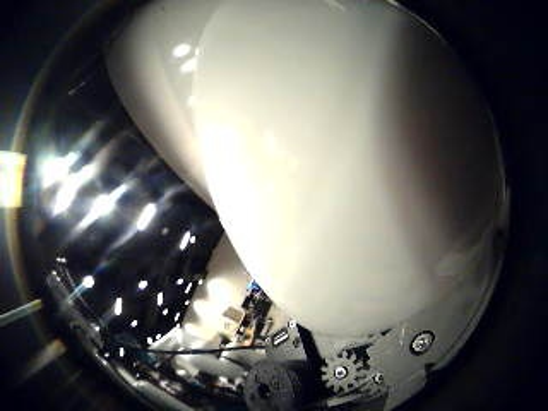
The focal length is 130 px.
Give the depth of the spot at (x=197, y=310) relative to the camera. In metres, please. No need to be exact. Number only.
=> 3.9
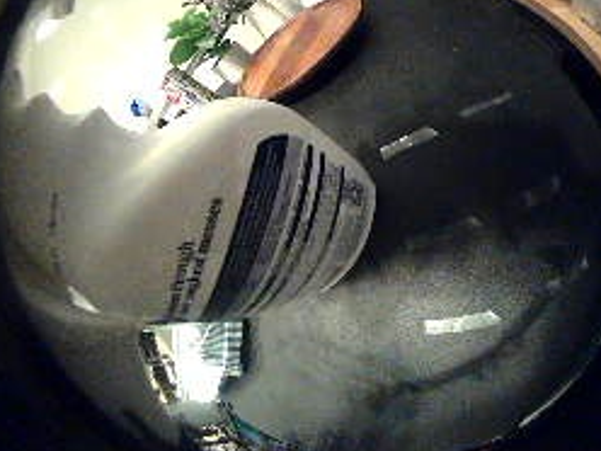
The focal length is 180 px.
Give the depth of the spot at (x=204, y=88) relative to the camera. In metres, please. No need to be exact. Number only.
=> 0.3
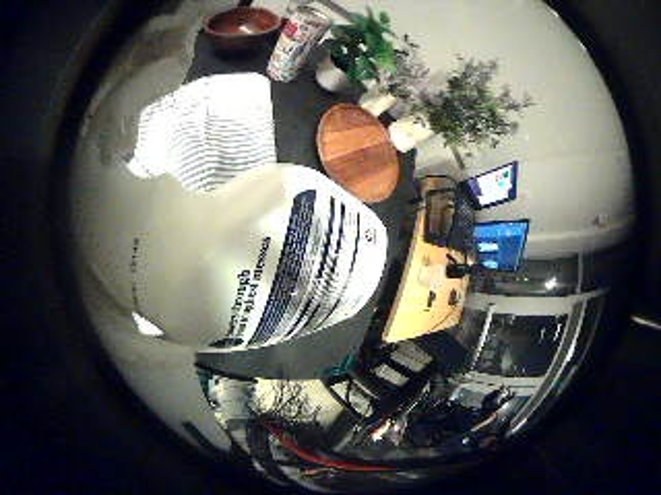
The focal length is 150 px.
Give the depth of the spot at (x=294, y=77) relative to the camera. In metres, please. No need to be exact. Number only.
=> 0.3
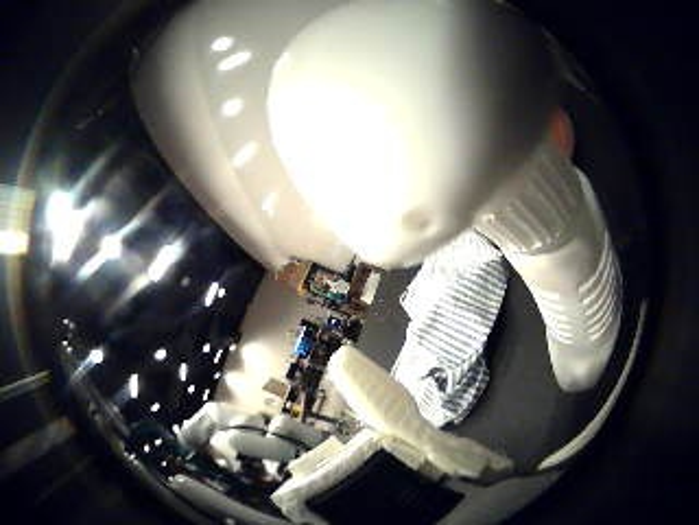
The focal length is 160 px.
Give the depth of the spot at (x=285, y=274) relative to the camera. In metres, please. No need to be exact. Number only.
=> 2.5
